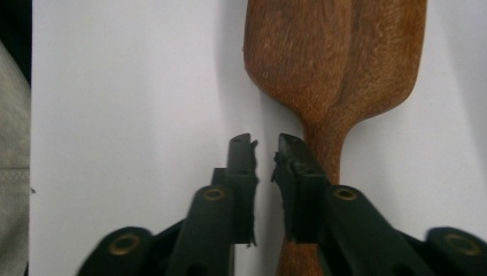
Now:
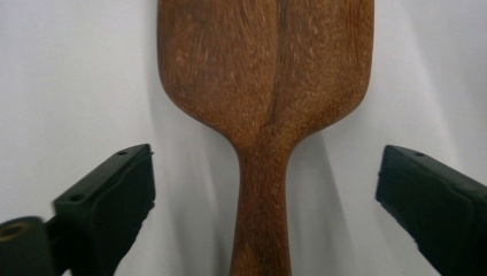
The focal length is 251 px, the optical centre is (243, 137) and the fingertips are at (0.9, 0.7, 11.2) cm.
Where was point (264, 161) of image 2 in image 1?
[328, 136]
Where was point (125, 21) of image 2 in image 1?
[201, 12]
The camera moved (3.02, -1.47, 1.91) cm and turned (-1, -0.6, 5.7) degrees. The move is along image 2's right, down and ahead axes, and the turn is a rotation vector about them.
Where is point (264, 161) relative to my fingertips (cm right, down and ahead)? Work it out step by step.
Match in image 1: (328, 136)
Lens distortion: small
Without the rotation = (328, 136) rotated by (1, 0.6, -5.7) degrees = (330, 123)
Disparity in x = 330 − 264 = 66 px
Pixels from centre = 330 − 243 = 87 px
Depth = (focal length × move right − pixels from centre × move ahead) ÷ disparity = (251 × 3.02 − 87 × 1.91) ÷ 66 = (758.02 − 166.17) ÷ 66 = 591.85 ÷ 66 = 9.0 cm
Right of the camera = (x − centre x) × depth ÷ focal length = (264 − 243) × 9.0 ÷ 251 = 0.8 cm
Down from the camera = (y − centre y) × depth ÷ focal length = (161 − 137) × 9.0 ÷ 251 = 0.9 cm
Offset = (right, down, depth) − fingertips = (0.8, 0.9, 9.0) − (0.9, 0.7, 11.2) = (-0.1, 0.2, -2.2) cm
Between the fingers? yes
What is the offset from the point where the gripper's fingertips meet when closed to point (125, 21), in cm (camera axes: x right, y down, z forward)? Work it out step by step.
Match in image 1: (201, 12)
Lens distortion: small
Without the rotation = (201, 12) rotated by (1, 0.6, -5.7) degrees = (191, 11)
Disparity in x = 191 − 125 = 66 px
Pixels from centre = 191 − 243 = -52 px
Depth = (focal length × move right − pixels from centre × move ahead) ÷ disparity = (251 × 3.02 − (-52) × 1.91) ÷ 66 = (758.02 − (-99.32)) ÷ 66 = 857.34 ÷ 66 = 13.0 cm
Right of the camera = (x − centre x) × depth ÷ focal length = (125 − 243) × 13.0 ÷ 251 = -6.1 cm
Down from the camera = (y − centre y) × depth ÷ focal length = (21 − 137) × 13.0 ÷ 251 = -6.0 cm
Offset = (right, down, depth) − fingertips = (-6.1, -6.0, 13.0) − (0.9, 0.7, 11.2) = (-7.0, -6.7, 1.8) cm
Between the fingers? no
